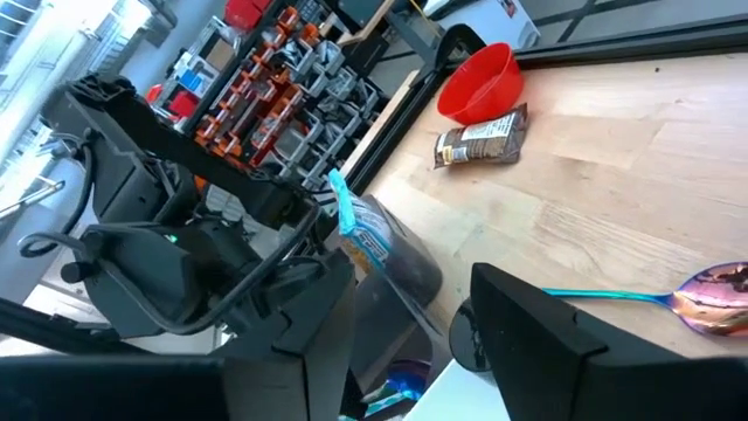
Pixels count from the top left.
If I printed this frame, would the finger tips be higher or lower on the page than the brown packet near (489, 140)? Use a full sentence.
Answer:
In the frame, the finger tips appear lower than the brown packet near (489, 140).
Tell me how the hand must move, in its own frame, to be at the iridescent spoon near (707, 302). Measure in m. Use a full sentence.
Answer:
Relative to the gripper's fingertips, the iridescent spoon near (707, 302) is positioned 0.169 m right, 0.061 m down and 0.077 m forward.
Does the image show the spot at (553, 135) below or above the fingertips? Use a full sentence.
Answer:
The spot at (553, 135) appears above the fingertips in the image.
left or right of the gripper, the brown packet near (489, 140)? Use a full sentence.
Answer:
Relative to my fingers, the brown packet near (489, 140) is on my right.
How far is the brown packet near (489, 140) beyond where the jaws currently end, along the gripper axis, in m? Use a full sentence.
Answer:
Depth-wise, along the approach, the brown packet near (489, 140) lies in front of the fingers by 0.347 m.
